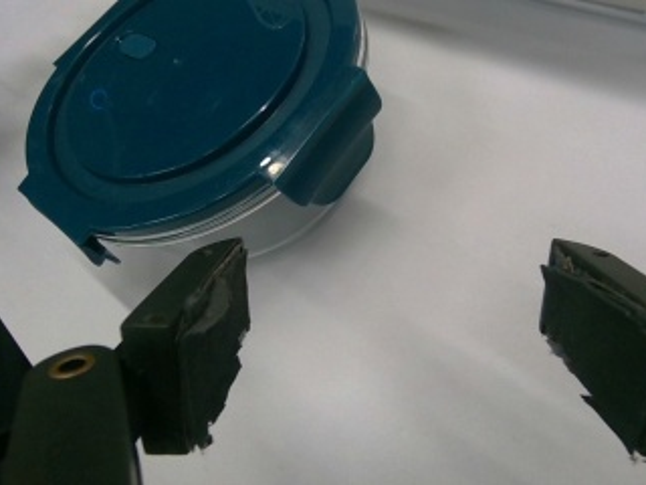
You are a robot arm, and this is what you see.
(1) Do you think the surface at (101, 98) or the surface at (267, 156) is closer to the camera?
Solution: surface at (267, 156)
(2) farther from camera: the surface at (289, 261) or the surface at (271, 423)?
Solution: surface at (289, 261)
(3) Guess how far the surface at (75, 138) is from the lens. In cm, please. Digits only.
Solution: 18.4
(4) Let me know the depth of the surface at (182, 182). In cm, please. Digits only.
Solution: 15.5
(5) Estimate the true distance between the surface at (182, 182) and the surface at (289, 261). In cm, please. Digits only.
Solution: 6.7
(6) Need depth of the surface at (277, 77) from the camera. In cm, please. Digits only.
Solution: 15.8
